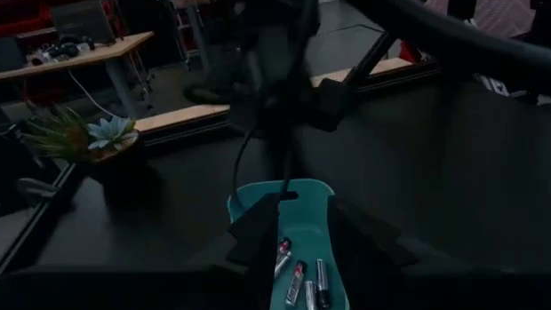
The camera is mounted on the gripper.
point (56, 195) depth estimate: 0.417 metres.
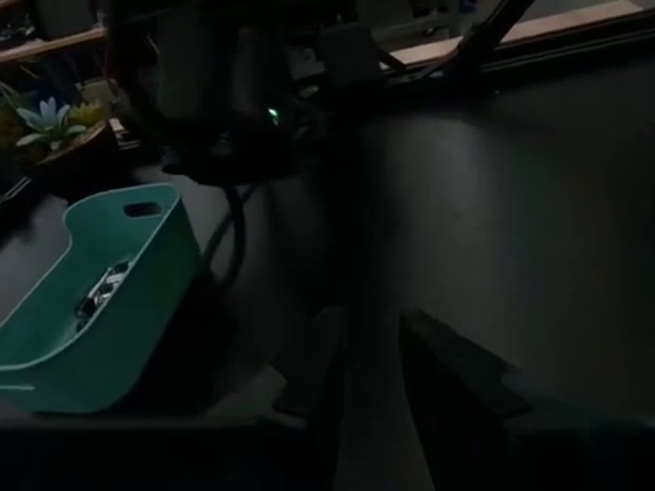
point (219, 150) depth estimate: 0.214 metres.
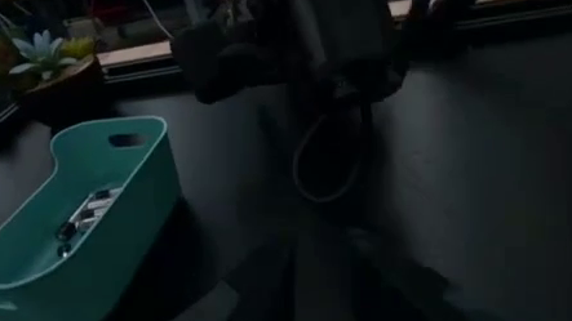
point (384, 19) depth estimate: 0.212 metres.
